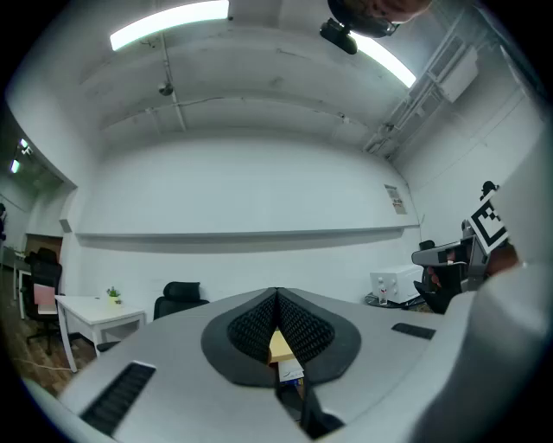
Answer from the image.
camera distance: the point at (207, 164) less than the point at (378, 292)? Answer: No.
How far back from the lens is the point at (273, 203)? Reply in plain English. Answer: Its depth is about 1.27 m.
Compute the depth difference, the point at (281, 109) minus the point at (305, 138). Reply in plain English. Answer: Something like -0.35 m.
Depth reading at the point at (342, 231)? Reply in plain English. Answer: It's 1.39 m away.
